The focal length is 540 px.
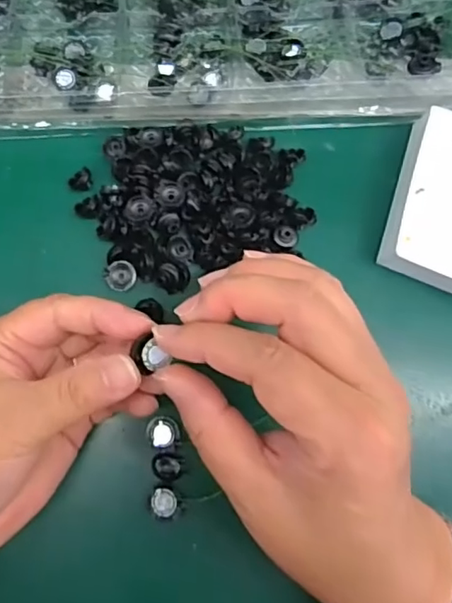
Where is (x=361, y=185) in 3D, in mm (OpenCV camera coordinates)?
(81, -74, 342)

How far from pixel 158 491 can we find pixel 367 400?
142mm

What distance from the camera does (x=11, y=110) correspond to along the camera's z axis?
313 mm

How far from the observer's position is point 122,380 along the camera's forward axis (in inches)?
8.30

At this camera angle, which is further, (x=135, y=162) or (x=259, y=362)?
(x=135, y=162)

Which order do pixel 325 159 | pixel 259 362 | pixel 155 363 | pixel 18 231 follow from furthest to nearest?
pixel 325 159, pixel 18 231, pixel 155 363, pixel 259 362

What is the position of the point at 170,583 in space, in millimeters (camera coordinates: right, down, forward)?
(-31, 130, 298)

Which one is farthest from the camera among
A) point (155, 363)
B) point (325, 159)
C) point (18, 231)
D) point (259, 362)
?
point (325, 159)

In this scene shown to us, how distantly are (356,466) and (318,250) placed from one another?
165 millimetres

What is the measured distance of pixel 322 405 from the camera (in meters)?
0.19

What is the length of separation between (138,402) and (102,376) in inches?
1.12

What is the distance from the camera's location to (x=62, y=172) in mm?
313

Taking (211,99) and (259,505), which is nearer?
(259,505)

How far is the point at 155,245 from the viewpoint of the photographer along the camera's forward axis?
308 millimetres

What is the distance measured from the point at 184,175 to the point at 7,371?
0.510 ft

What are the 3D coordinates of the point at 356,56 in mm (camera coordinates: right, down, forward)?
(84, -158, 339)

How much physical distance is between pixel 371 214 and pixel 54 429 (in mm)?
224

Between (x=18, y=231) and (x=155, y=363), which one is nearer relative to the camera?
(x=155, y=363)

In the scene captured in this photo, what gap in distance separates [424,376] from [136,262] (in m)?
0.17

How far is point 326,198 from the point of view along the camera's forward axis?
337 millimetres

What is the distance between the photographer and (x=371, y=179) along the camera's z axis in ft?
1.13

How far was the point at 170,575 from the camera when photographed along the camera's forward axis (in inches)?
11.75

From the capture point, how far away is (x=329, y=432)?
18.6 cm
